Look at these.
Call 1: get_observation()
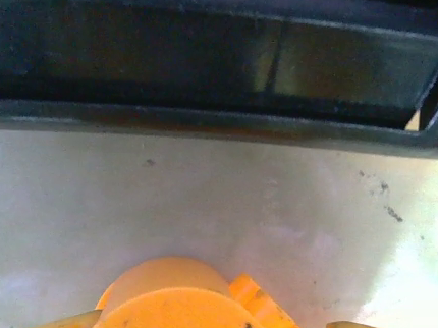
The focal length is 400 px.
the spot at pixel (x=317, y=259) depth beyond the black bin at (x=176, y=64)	4.1 centimeters
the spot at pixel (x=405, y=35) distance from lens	6.2 centimeters
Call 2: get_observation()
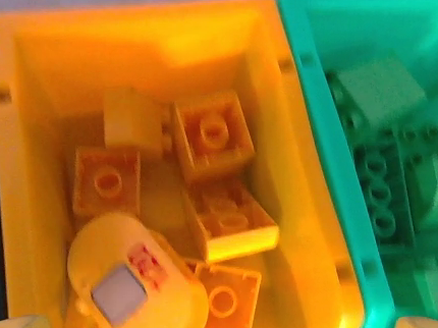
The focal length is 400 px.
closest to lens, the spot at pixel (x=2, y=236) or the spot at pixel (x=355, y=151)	The spot at pixel (x=2, y=236)
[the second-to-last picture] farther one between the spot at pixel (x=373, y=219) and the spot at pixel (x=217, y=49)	The spot at pixel (x=373, y=219)
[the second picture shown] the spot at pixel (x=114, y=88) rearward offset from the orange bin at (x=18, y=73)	4.9 centimeters
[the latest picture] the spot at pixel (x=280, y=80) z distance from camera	16.9 centimeters
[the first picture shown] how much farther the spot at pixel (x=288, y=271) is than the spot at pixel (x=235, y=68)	3.9 centimeters
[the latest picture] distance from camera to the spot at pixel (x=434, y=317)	18.2 centimeters
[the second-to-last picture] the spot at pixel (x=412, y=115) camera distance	7.2 centimeters
